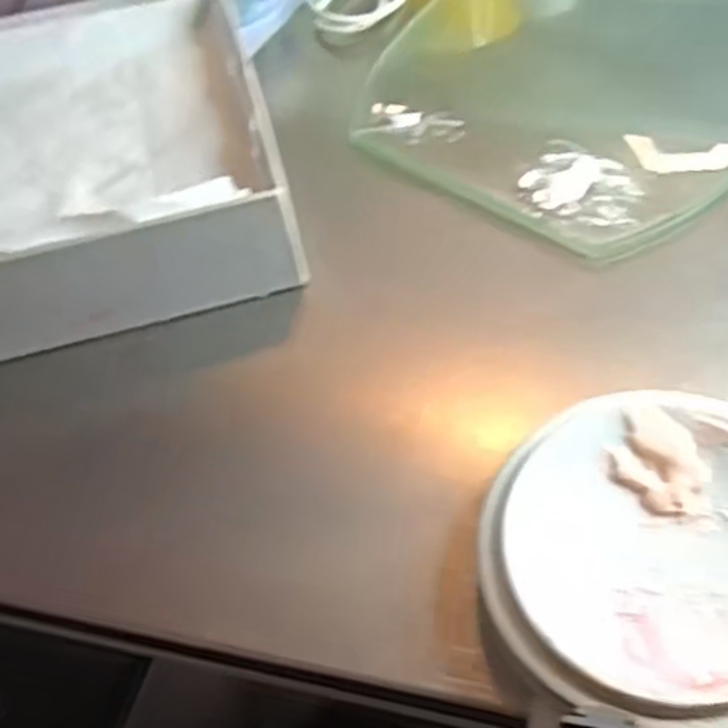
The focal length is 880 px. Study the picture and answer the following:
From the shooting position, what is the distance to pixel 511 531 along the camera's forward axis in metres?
0.21

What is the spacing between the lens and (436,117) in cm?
33.9

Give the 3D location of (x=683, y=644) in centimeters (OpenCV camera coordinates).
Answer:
(7.5, 6.6, 19.7)

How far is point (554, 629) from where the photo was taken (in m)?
0.20

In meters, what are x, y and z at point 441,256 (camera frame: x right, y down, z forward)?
(0.027, -0.036, 0.302)

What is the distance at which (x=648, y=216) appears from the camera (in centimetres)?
29.6

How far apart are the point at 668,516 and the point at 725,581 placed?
0.02 meters

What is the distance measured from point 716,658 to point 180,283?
7.60 inches

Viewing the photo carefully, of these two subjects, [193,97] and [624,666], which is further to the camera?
[193,97]

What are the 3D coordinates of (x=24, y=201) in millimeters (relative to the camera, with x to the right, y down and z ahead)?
(-107, -51, 300)

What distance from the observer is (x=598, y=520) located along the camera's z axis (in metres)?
0.22

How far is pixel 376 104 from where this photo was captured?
0.35 meters

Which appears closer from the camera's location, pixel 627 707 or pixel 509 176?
pixel 627 707

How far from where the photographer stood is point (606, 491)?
22.5 cm

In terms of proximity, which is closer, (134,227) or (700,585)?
(700,585)

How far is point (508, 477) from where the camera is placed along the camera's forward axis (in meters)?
0.22

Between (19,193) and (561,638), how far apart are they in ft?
0.73

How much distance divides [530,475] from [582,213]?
11.5 cm

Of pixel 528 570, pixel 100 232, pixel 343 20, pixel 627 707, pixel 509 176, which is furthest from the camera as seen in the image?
pixel 343 20

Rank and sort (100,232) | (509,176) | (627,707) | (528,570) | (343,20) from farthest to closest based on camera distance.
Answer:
(343,20) → (509,176) → (100,232) → (528,570) → (627,707)

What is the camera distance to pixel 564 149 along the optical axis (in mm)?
319

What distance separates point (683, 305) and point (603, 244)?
3.4cm
